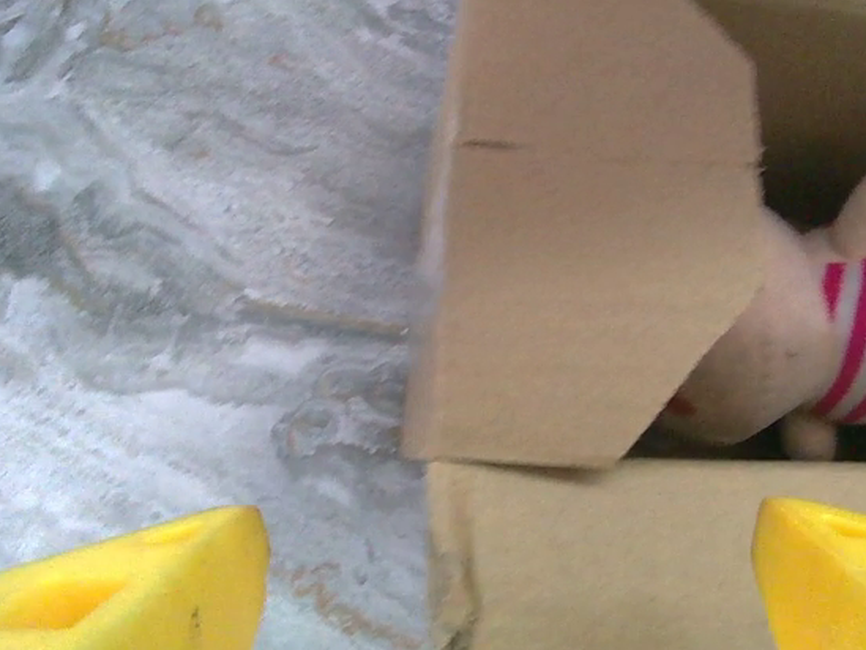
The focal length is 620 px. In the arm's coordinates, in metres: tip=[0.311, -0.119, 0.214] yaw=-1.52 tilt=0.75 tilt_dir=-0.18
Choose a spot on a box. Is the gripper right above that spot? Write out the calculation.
Box: pixel (656, 81)
Spot straight below the gripper: (480, 526)
Gap right in the picture ≈ 0.038 m
Gap up in the picture ≈ 0.094 m
Picture right, in the arm's axes = (cos(yaw), sin(yaw)) = (cos(-1.52), sin(-1.52)) = (0.051, -0.999)
Picture up, in the arm's axes = (-sin(yaw), cos(yaw)) = (0.999, 0.051)
Move = gap right * picture right + gap up * picture up = 0.038 * (0.051, -0.999) + 0.094 * (0.999, 0.051) = (0.096, -0.033) m
Goal = tip + move = (0.311, -0.119) + (0.096, -0.033) = (0.407, -0.152) m
Length of the move = sqrt(0.096^2 + (-0.033)^2) = 0.102 m
Lined up (within 0.02 m)? 0.102 >= 0.02, so no
